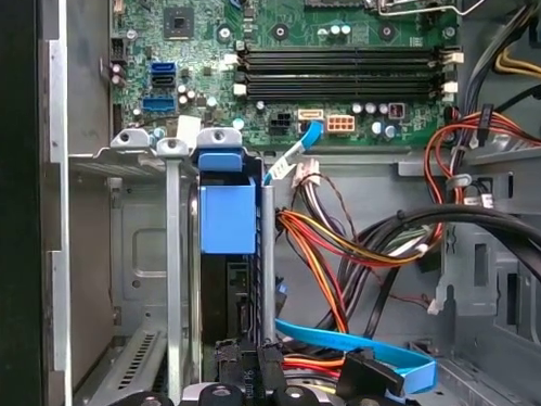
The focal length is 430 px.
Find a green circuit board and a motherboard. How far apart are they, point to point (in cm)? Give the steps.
Green circuit board: at (167, 1), depth: about 30.4 cm
Motherboard: at (261, 39), depth: about 30.3 cm
Offset across the image: about 7.3 cm
Depth offset = 30.4 - 30.3 = 0.1 cm
Distance = sqrt(offset across the image^2 + depth offset^2) = sqrt(7.3^2 + 0.1^2) = 7.3 cm
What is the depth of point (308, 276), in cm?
32.0
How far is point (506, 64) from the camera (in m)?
0.27
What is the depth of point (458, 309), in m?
0.26
